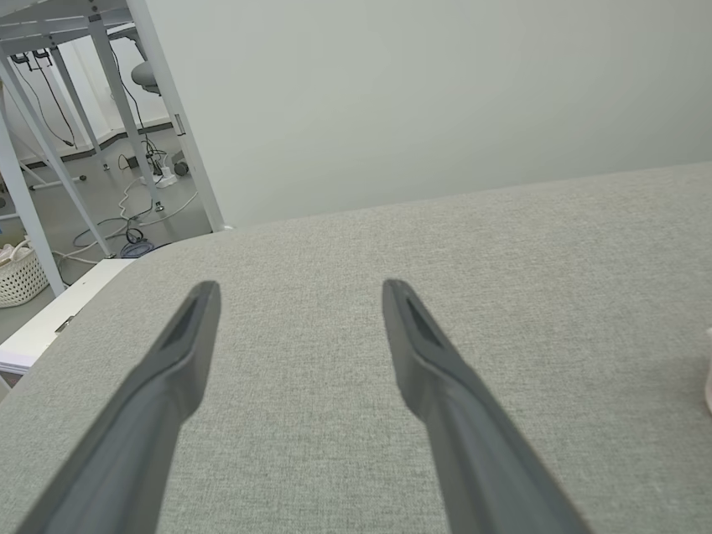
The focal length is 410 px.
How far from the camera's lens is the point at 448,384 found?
3.07 inches

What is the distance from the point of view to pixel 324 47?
577 millimetres

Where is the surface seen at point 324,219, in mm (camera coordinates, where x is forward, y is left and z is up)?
(459, 35, 54)

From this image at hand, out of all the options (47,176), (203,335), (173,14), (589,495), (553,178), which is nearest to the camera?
(203,335)

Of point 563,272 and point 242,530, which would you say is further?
point 563,272

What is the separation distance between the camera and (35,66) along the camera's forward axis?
1958 mm

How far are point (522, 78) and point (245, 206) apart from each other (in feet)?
1.545

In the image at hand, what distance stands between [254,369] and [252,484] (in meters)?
0.079

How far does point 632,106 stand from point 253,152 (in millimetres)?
550

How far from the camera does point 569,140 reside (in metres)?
0.647

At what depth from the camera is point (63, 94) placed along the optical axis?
2.161 meters

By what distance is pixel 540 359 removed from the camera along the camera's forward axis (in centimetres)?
24.5

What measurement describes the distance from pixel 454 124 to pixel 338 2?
0.782 feet

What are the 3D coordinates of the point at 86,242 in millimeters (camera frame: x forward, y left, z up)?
(1417, 1029, 95)

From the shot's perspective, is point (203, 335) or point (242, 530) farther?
point (242, 530)

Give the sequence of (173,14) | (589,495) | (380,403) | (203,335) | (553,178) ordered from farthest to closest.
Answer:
(553,178) → (173,14) → (380,403) → (589,495) → (203,335)

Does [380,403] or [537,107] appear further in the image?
[537,107]

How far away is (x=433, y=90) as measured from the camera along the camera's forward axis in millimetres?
610

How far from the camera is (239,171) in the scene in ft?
2.271

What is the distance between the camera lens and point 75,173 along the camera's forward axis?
229.7 centimetres

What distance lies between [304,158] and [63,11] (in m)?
0.990

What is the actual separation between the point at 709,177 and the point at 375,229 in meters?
0.292

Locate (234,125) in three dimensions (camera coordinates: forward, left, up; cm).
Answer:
(64.4, 19.7, 23.3)
